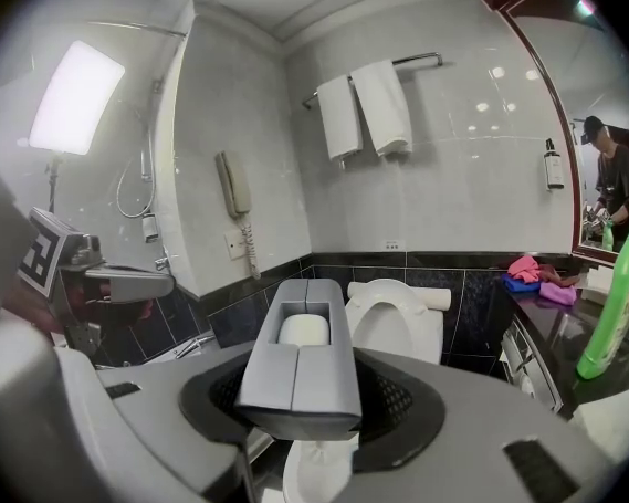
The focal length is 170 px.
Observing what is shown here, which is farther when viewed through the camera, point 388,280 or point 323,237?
point 323,237

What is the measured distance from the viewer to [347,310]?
1.769 ft

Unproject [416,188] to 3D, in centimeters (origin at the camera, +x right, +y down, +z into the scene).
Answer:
(36.9, -23.2, 53.4)

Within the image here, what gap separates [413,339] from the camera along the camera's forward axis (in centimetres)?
39.6

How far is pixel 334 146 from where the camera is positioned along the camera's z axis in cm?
57.5

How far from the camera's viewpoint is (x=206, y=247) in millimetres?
439

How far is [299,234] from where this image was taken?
0.791 m

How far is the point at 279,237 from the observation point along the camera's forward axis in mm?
685

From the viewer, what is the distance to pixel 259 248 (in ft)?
1.975

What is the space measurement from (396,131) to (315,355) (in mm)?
615

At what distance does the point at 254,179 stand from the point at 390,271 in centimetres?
65.0

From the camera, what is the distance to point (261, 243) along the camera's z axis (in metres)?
0.610

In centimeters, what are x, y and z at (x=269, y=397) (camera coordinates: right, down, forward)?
(-1.6, 5.1, 4.6)

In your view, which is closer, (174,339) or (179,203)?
(179,203)

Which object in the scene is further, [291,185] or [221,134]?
[291,185]

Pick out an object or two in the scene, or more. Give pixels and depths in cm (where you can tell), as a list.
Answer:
- bowl (312, 477)
- toilet brush (303, 331): 7.9 cm
- thin dark rod (248, 492)

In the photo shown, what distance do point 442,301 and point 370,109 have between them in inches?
28.29

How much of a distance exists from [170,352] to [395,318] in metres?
1.194
